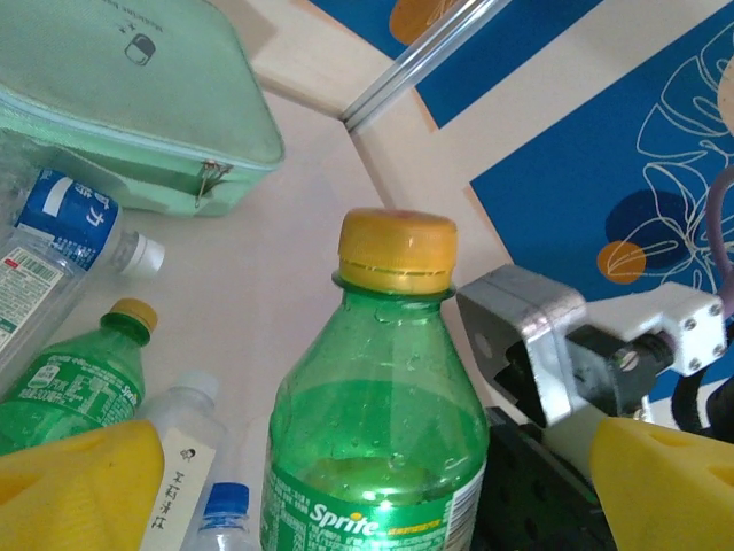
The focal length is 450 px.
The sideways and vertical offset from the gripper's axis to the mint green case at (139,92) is 0.173 meters left and 0.050 meters up.
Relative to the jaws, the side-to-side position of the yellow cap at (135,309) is 0.154 meters left.
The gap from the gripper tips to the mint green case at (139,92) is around 0.338 meters.
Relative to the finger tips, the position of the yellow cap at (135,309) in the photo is higher.
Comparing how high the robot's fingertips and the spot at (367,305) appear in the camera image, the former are lower.
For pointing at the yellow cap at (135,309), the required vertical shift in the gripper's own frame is down.
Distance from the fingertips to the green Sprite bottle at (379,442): 0.016 meters.
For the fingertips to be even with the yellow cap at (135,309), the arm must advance 0.184 meters.
